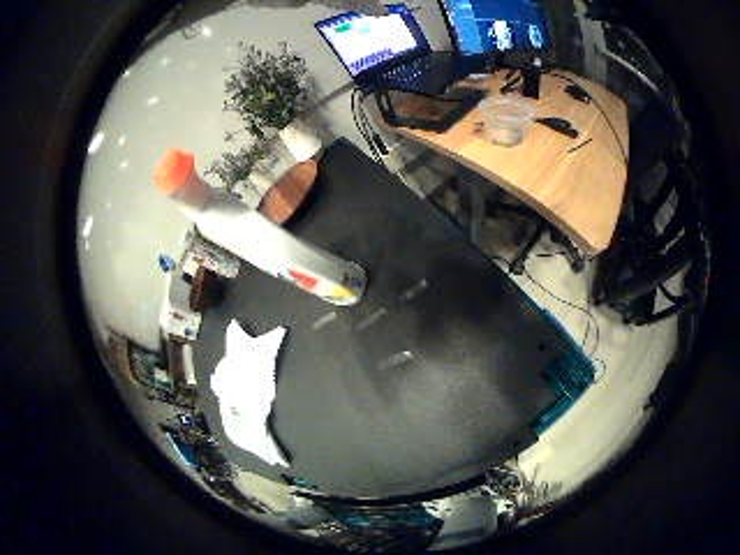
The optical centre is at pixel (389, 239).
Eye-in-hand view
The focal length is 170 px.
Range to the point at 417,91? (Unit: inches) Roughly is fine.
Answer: 12 in.
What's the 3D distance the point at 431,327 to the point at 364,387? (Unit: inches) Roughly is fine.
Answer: 5 in.
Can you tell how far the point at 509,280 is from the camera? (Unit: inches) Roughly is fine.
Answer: 8 in.
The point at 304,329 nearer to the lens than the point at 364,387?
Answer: No.
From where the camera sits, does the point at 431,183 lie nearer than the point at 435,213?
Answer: No.
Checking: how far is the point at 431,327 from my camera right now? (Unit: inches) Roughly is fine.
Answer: 8 in.
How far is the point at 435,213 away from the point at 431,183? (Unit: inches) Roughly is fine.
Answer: 33 in.
